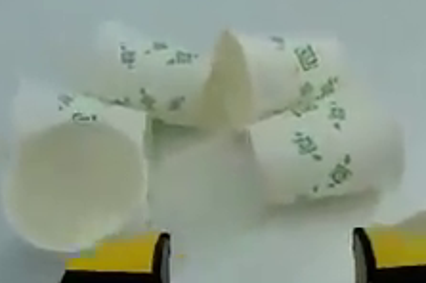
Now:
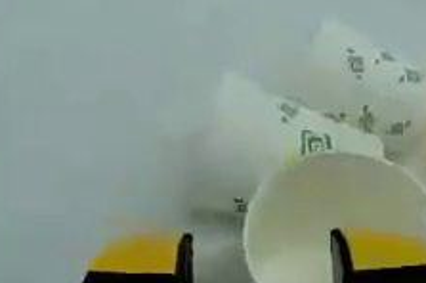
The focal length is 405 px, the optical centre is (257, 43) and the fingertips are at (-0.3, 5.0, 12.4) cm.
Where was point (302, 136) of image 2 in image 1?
[73, 118]
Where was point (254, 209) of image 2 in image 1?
[9, 179]
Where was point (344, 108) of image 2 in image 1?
[126, 93]
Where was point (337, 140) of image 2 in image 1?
[102, 118]
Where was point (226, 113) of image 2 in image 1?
[19, 113]
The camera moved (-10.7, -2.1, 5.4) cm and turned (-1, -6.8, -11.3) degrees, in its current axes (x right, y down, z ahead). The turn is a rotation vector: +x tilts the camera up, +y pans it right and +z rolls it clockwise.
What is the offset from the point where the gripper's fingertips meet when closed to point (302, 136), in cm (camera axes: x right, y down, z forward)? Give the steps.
Match in image 1: (73, 118)
Lens distortion: too large to triangulate
Depth by eye ≈ 17.7 cm
Right of the camera = (x − centre x) × depth / focal length = (302 − 257) × 17.7 / 405 = 2.0 cm
Down from the camera = (y − centre y) × depth / focal length = (136 − 43) × 17.7 / 405 = 4.1 cm
From the fingertips = (right, down, depth) − fingertips = (2.0, 4.1, 17.7) − (-0.3, 5.0, 12.4) = (2.3, -0.9, 5.3) cm
Between the fingers? no
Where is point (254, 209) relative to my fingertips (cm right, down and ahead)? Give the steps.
Match in image 1: (9, 179)
Lens distortion: too large to triangulate
Depth by eye ≈ 12.9 cm
Right of the camera ≈ -0.1 cm
Down from the camera ≈ 5.6 cm
From the fingertips = (right, down, depth) − fingertips = (-0.1, 5.6, 12.9) − (-0.3, 5.0, 12.4) = (0.2, 0.6, 0.5) cm
Between the fingers? yes
